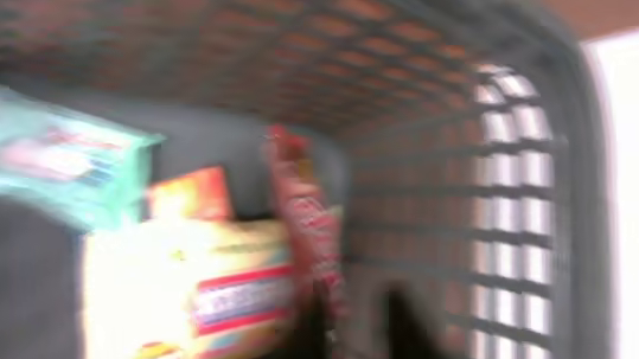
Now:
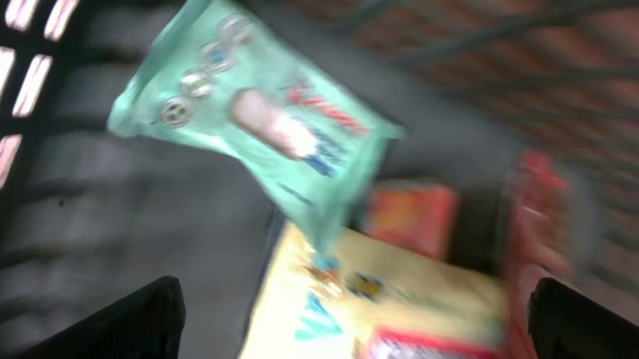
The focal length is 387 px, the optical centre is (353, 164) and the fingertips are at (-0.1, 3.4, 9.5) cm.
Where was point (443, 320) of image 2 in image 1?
[246, 259]
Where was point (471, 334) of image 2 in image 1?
[270, 260]
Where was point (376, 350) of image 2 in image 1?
[202, 298]
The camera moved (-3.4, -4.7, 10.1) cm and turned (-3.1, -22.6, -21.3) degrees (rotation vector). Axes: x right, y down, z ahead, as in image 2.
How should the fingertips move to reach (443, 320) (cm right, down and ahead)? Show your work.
In image 1: (246, 259)
Lens distortion: small
Without the rotation = (246, 259) rotated by (3.1, 22.6, 21.3) degrees = (376, 218)
Parallax in y = 218 − 320 = -102 px
Pixels from centre = 218 − 164 = 54 px
Depth = (focal length × move down − pixels from centre × move ahead) / parallax = (387 × (-4.7) − 54 × 10.1) / (-102) = (-1818.9 − 545.4) / (-102) = -2364.3 / (-102) = 23.2 cm
Right of the camera = (x − centre x) × depth / focal length = (443 − 353) × 23.2 / 387 = 5.4 cm
Down from the camera = (y − centre y) × depth / focal length = (320 − 164) × 23.2 / 387 = 9.4 cm
Offset = (right, down, depth) − fingertips = (5.4, 9.4, 23.2) − (-0.1, 3.4, 9.5) = (5.5, 6.0, 13.7) cm
Would closing now pinch that exact spot? no
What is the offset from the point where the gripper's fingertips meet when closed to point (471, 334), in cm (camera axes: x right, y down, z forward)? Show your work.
In image 1: (270, 260)
Lens distortion: small
Without the rotation = (270, 260) rotated by (3.1, 22.6, 21.3) degrees = (397, 229)
Parallax in y = 229 − 334 = -105 px
Pixels from centre = 229 − 164 = 65 px
Depth = (focal length × move down − pixels from centre × move ahead) / parallax = (387 × (-4.7) − 65 × 10.1) / (-105) = (-1818.9 − 656.5) / (-105) = -2475.4 / (-105) = 23.6 cm
Right of the camera = (x − centre x) × depth / focal length = (471 − 353) × 23.6 / 387 = 7.2 cm
Down from the camera = (y − centre y) × depth / focal length = (334 − 164) × 23.6 / 387 = 10.4 cm
Offset = (right, down, depth) − fingertips = (7.2, 10.4, 23.6) − (-0.1, 3.4, 9.5) = (7.3, 7.0, 14.1) cm
Would closing now pinch that exact spot? no
